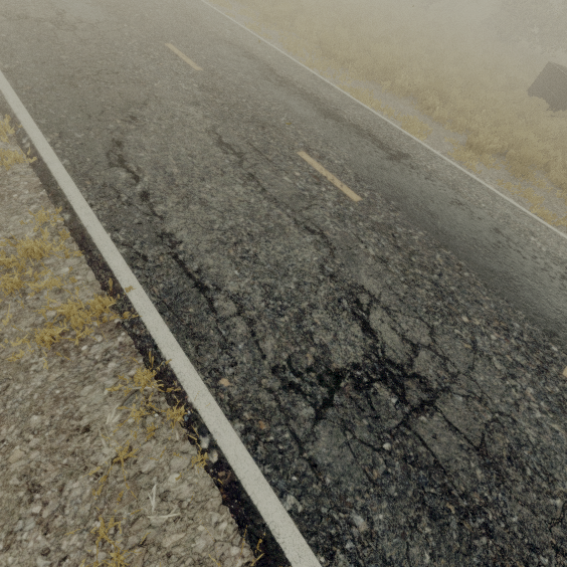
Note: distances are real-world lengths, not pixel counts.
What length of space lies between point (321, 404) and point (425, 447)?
1.03 meters

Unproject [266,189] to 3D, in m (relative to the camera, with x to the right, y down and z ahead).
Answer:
(-0.26, -1.45, 4.89)

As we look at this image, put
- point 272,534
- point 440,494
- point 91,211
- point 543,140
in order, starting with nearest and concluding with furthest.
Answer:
1. point 272,534
2. point 440,494
3. point 91,211
4. point 543,140

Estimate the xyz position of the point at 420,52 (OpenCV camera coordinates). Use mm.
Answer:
(5583, -9407, 12748)

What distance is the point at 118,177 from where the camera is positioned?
4429mm

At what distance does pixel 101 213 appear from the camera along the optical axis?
3995 mm

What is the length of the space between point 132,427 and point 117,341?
851mm

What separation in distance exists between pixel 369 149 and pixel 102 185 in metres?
5.00

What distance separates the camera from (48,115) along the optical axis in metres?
4.99

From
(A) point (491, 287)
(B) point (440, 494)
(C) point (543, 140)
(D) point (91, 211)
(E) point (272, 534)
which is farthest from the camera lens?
(C) point (543, 140)

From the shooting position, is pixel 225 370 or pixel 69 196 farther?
pixel 69 196

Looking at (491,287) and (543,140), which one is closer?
(491,287)

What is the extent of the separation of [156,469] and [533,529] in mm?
3200

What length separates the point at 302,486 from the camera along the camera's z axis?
2685 millimetres

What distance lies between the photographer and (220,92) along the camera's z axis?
657 cm

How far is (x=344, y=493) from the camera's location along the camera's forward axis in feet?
8.88

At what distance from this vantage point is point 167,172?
468cm

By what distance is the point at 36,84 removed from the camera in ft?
17.8

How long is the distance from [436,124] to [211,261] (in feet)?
28.2

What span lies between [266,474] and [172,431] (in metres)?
0.87

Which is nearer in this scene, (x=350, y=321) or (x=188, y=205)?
(x=350, y=321)

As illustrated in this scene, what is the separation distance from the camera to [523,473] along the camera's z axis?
3076 mm

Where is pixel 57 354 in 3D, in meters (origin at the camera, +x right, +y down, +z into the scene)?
(-2.08, 0.65, 2.99)
